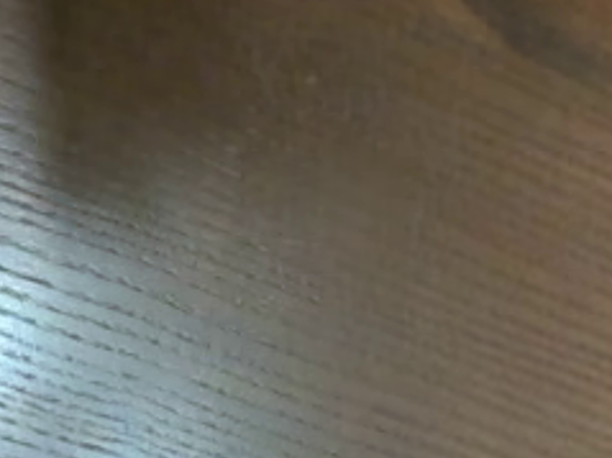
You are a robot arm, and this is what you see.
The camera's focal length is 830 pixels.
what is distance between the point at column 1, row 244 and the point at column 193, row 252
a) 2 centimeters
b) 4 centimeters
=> b) 4 centimeters
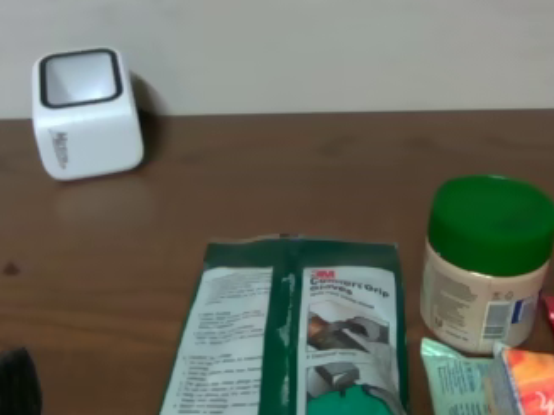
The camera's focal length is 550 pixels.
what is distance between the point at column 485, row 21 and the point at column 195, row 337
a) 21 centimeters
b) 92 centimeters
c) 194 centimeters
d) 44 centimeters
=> d) 44 centimeters
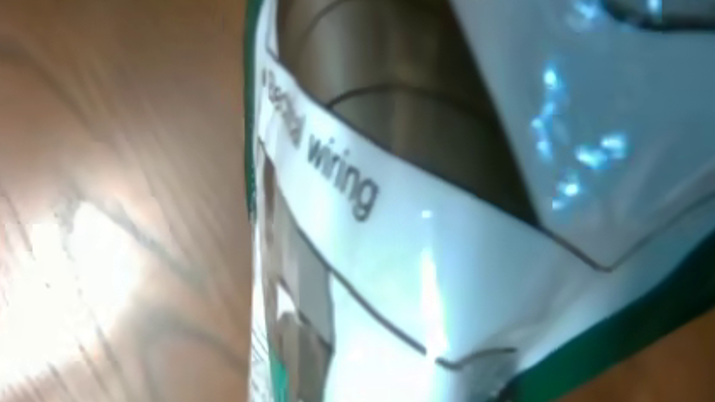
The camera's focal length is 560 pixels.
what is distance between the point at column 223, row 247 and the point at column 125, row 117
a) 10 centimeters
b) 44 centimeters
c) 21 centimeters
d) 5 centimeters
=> a) 10 centimeters
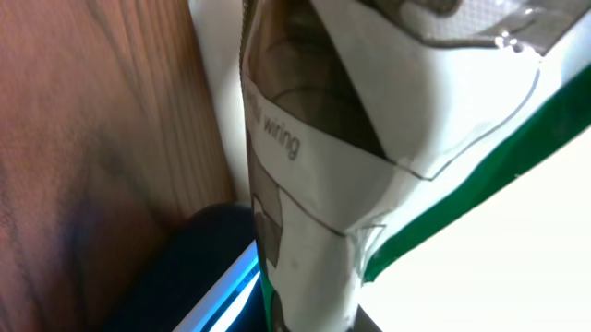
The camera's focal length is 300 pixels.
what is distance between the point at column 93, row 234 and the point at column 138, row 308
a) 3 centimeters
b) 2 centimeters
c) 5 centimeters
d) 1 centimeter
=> c) 5 centimeters
